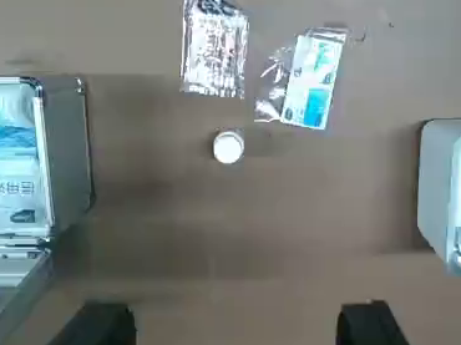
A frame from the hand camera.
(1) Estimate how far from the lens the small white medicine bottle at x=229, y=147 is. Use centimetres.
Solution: roughly 51 centimetres
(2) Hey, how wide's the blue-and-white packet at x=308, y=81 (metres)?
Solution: roughly 0.08 metres
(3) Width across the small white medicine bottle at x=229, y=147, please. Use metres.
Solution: roughly 0.03 metres
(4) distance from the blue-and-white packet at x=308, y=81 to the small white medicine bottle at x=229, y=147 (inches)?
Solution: roughly 5 inches
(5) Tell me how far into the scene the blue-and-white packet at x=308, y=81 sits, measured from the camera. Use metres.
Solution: roughly 0.55 metres
